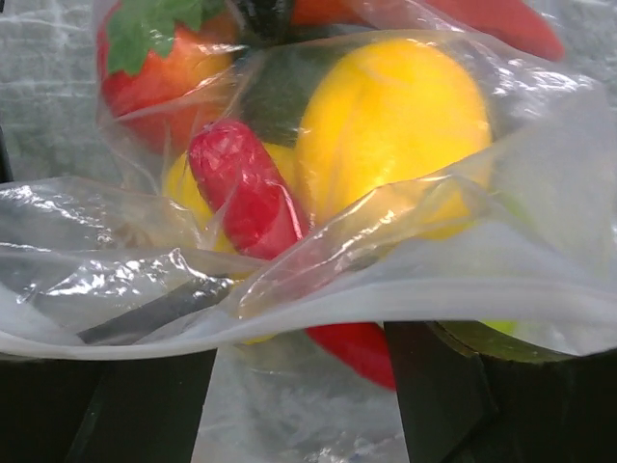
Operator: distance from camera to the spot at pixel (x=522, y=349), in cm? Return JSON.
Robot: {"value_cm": 7.1}
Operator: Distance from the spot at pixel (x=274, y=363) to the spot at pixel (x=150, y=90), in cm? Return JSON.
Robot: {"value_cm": 15.0}
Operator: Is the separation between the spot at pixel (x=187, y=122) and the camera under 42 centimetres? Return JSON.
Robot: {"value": true}
